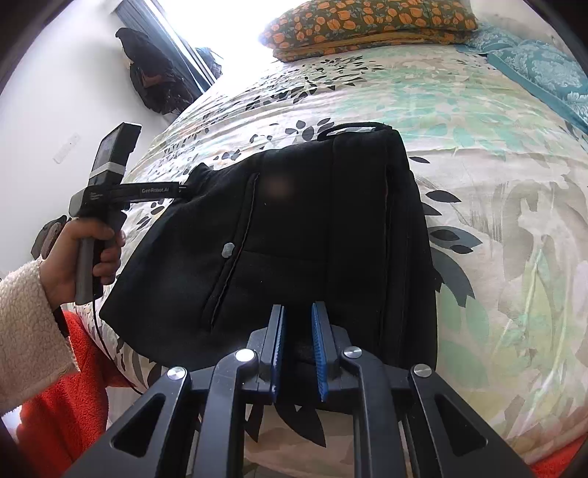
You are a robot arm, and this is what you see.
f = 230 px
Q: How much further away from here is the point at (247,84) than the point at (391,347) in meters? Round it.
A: 0.64 meters
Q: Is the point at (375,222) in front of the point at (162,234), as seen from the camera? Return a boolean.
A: true
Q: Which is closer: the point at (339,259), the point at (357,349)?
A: the point at (357,349)
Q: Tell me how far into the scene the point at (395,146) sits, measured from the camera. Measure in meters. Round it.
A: 0.12 meters
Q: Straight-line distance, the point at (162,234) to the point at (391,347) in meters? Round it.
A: 0.21 meters
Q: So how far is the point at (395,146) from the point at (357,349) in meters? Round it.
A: 0.11 meters
